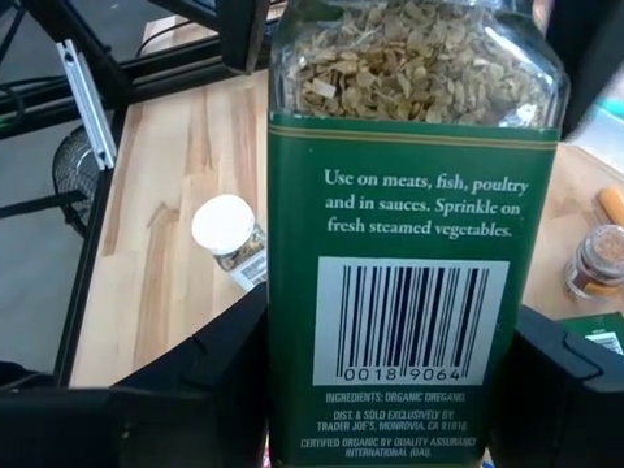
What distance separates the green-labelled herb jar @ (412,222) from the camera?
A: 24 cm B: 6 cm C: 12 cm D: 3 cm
B

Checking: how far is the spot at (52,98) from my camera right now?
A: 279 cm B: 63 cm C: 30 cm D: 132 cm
B

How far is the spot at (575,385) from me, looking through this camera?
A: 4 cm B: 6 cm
B

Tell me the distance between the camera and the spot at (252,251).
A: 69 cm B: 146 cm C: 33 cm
C

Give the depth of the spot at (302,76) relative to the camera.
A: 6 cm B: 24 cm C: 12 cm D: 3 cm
A

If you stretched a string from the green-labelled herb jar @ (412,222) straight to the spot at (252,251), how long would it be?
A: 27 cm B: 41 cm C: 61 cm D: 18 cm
A

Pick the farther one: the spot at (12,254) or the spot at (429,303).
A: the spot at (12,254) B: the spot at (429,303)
A

